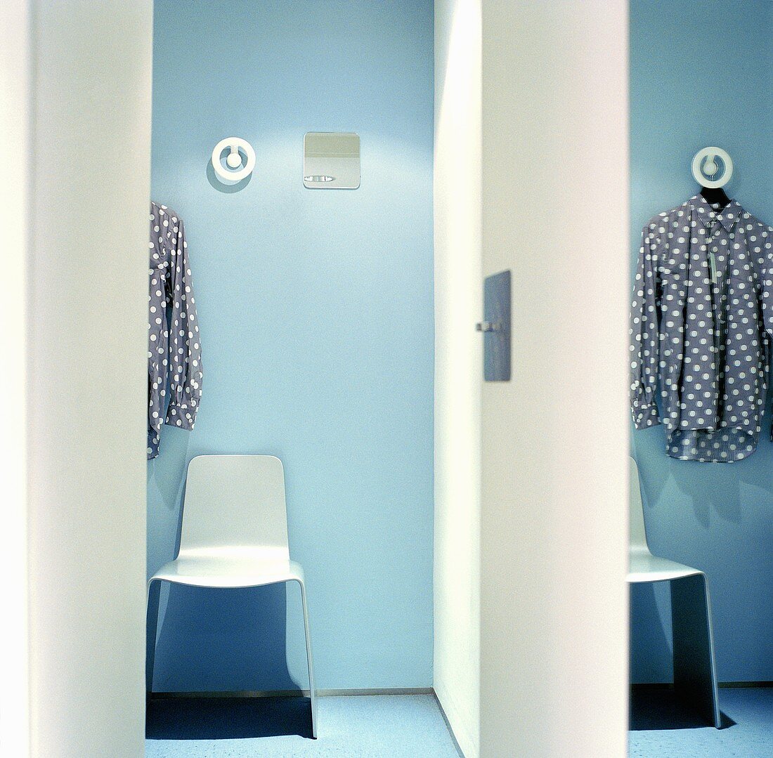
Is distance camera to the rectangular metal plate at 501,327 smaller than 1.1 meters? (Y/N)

N

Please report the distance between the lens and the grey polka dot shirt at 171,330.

3.31 meters

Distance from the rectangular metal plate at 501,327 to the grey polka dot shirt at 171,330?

1.46 meters

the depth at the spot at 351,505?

3.41 meters

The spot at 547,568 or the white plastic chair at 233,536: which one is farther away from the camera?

the white plastic chair at 233,536

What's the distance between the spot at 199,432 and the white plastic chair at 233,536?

0.31 meters

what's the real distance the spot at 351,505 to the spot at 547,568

1.45 meters

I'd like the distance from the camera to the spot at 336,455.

3.41 meters

